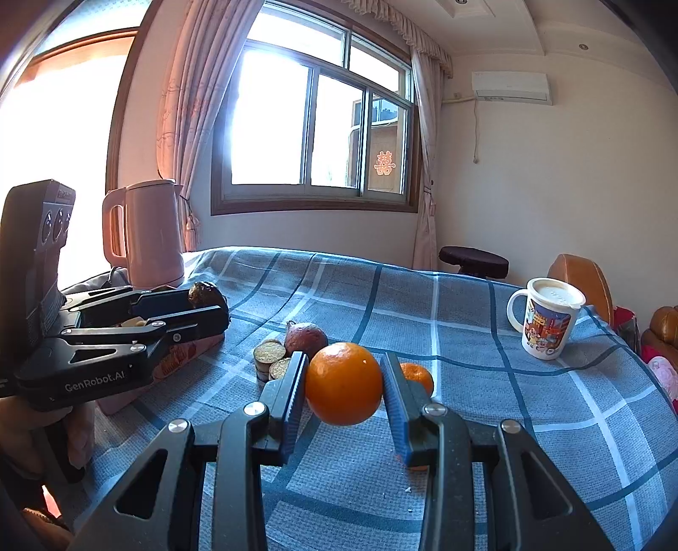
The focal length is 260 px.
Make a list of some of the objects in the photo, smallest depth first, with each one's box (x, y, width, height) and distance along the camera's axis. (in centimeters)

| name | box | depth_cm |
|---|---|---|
| cut root vegetable piece | [270, 358, 21, 21] | 22.5 |
| white printed mug | [507, 278, 79, 82] | 25.5 |
| pink electric kettle | [102, 179, 82, 110] | 41.9 |
| pink curtain | [412, 48, 32, 222] | 166.6 |
| dark brown round stool | [439, 246, 70, 33] | 179.6 |

